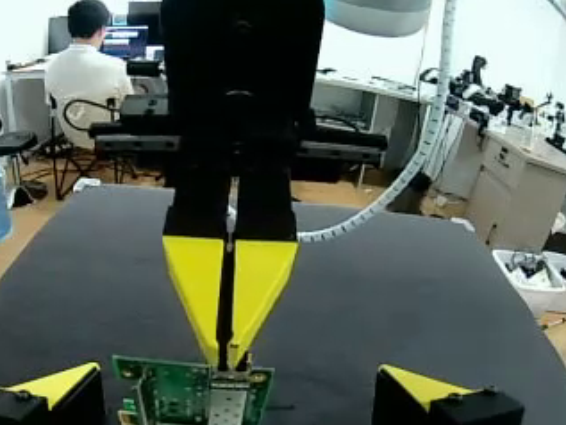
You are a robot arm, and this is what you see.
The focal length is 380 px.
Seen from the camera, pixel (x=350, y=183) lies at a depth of 2.8 m.
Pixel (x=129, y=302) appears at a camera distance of 0.4 m.
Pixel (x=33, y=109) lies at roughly 2.3 m from the camera.
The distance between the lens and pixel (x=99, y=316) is 0.3 m.
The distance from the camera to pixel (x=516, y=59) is 2.6 m.
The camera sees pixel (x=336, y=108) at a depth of 2.7 m.
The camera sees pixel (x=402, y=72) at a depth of 2.7 m.
